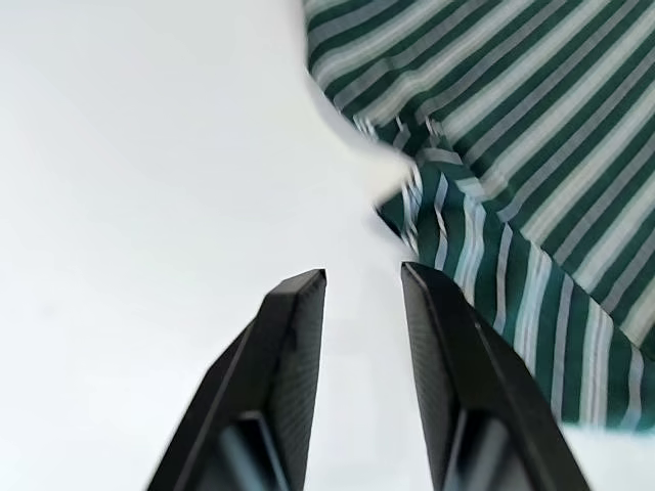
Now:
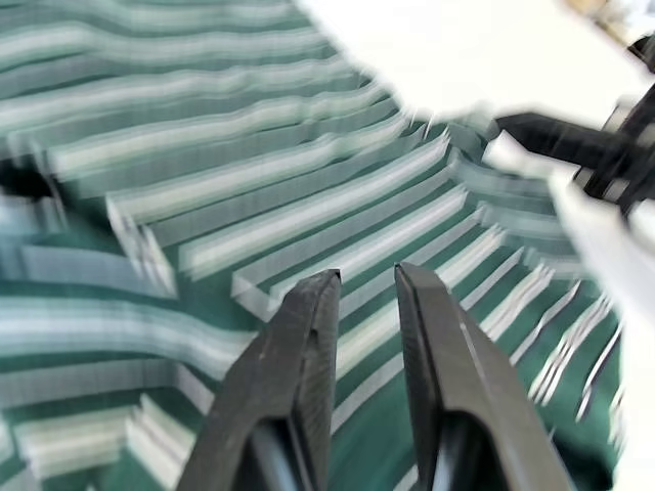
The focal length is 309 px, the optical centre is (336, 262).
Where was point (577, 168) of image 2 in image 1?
out of view
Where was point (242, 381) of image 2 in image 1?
on the gripper
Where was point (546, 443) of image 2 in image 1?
on the gripper
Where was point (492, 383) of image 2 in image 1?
on the gripper
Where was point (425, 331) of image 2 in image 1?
on the gripper
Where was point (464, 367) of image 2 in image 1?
on the gripper
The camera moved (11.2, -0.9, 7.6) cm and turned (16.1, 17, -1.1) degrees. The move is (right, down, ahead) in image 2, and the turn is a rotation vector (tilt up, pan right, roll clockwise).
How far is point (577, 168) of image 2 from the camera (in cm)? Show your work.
Match in image 1: out of view, so can't triangulate
Estimated depth ≈ 22.2 cm
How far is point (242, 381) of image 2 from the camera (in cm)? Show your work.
Match in image 1: it moves with the camera, so can't triangulate
Estimated depth ≈ 5.9 cm
